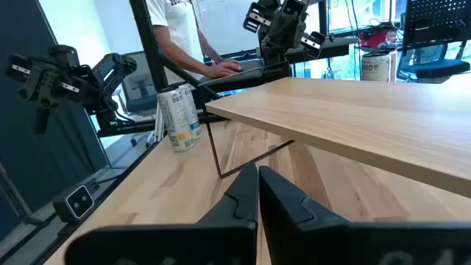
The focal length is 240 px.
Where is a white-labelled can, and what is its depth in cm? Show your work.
Position in the image: (169, 98)
Endpoints: (167, 88), (185, 149)
Span in the image = sqrt((185 - 167)^2 + (149 - 88)^2) = 64 px
Physical span ≈ 15.8 cm
Distance from the camera = focal length * physical span / span in the image = 240 * 15.8 / 64 = 59.2 cm
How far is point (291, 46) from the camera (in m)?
0.507
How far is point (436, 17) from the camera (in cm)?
192.0
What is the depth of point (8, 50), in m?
1.812
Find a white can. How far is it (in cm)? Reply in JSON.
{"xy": [375, 59], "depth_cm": 50.6}
